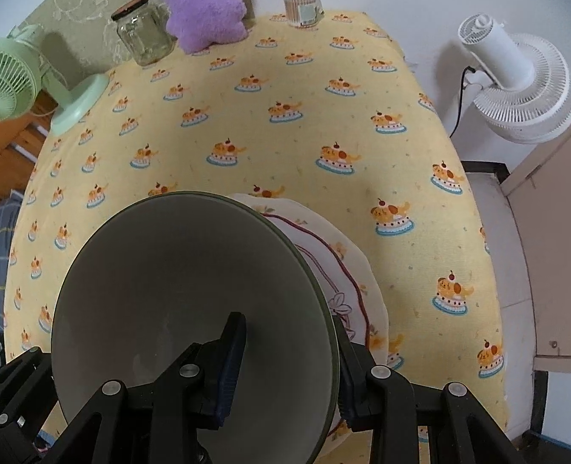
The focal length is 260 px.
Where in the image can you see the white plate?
[340, 257]

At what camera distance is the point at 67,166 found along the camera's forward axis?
31.7 cm

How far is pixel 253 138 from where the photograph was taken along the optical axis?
26.8 cm

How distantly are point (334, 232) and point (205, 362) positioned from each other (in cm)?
12.6

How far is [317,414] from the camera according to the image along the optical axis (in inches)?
2.59

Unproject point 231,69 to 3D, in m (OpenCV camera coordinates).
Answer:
(-0.076, -0.238, 0.323)

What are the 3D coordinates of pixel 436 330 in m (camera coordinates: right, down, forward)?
(0.127, 0.079, 0.182)

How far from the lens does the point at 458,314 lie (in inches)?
7.20

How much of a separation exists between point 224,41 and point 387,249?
412 mm

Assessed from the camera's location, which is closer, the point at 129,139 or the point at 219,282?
the point at 219,282

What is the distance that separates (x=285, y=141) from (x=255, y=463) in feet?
0.866

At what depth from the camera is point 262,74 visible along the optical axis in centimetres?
30.9

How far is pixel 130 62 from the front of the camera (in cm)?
40.4

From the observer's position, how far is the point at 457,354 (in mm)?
171

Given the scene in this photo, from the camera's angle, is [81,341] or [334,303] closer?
[81,341]

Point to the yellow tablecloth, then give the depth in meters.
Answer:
(285, 151), 0.257 meters

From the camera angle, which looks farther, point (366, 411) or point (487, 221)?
point (487, 221)

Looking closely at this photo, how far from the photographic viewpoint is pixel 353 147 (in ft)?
0.821

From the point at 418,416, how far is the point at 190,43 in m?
0.514
